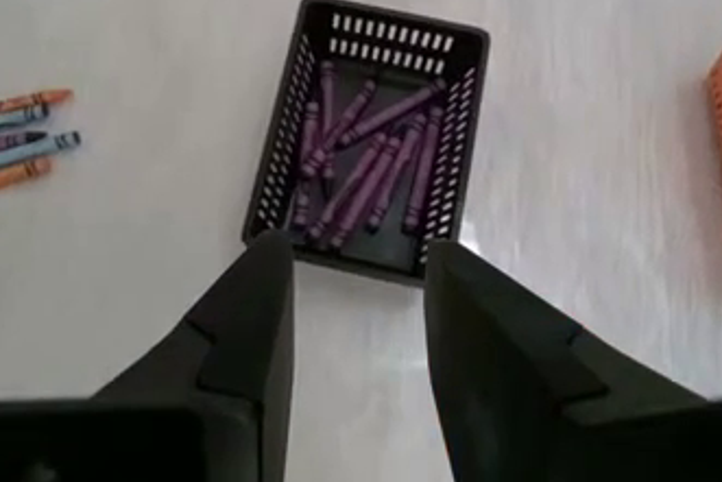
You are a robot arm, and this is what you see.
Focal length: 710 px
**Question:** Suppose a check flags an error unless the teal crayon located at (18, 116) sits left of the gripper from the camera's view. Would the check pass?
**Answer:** yes

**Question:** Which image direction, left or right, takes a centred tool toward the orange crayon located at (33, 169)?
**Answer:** left

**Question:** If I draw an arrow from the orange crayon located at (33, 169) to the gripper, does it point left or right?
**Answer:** right

